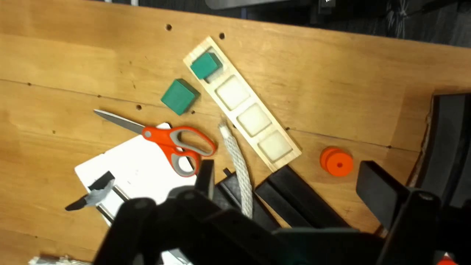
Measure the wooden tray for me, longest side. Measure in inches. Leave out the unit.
8.6
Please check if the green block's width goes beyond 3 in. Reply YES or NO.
NO.
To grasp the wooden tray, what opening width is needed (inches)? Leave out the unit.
2.2
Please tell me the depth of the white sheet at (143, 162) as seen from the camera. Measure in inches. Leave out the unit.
17.9
